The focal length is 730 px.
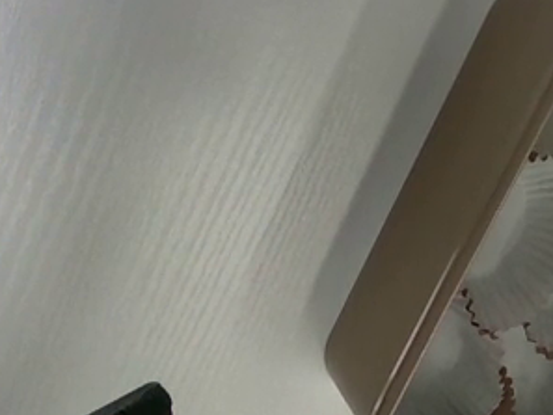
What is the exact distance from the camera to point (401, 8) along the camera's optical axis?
0.26m

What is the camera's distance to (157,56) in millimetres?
248

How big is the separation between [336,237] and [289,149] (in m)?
0.04

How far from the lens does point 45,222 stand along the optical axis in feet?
0.84

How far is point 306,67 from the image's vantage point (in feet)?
0.86

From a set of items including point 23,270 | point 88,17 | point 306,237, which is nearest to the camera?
point 88,17

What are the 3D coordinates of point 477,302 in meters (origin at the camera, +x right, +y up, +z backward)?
(0.080, -0.038, -0.283)

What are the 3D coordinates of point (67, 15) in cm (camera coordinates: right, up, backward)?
(-6.1, 5.6, -23.8)

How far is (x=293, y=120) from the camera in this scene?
267mm

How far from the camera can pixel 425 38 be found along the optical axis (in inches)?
10.55

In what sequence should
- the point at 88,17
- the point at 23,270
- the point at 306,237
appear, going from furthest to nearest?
the point at 306,237
the point at 23,270
the point at 88,17

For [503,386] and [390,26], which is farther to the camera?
[503,386]

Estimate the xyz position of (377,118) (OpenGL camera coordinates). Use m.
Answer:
(0.038, 0.033, -0.274)

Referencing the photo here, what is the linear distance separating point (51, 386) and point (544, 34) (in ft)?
0.70

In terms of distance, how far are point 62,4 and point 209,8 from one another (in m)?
0.04

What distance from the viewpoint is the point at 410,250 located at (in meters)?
0.27

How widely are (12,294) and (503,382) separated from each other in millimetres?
191

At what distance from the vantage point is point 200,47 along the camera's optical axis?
251 mm

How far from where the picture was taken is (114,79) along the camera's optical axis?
0.811 feet

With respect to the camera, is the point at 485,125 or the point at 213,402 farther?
the point at 213,402

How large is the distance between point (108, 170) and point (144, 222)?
22 mm

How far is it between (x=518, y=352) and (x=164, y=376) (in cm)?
14.6

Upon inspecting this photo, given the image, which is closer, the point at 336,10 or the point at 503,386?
the point at 336,10
